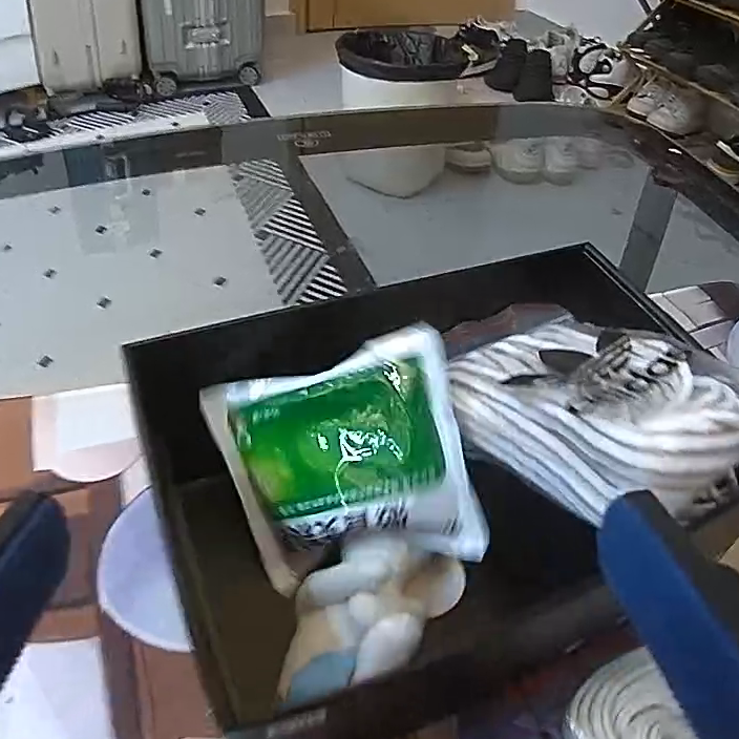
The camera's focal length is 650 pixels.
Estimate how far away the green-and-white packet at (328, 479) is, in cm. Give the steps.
Actual size: about 6.3 cm
Opposite edges: (245, 506), (460, 437)
Apparent size = sqrt((460 - 245)^2 + (506 - 437)^2) = 226 px
Depth = focal length * actual size / apparent size = 650 * 6.3 / 226 = 18.1 cm
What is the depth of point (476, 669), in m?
0.13
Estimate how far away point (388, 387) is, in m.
0.17
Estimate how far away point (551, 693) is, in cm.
17.0
